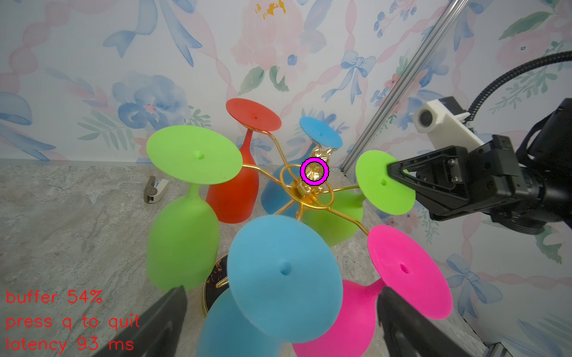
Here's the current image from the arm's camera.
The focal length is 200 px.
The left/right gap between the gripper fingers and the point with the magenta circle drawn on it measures 37 mm to the right.
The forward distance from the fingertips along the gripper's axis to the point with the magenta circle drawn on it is 128 mm.
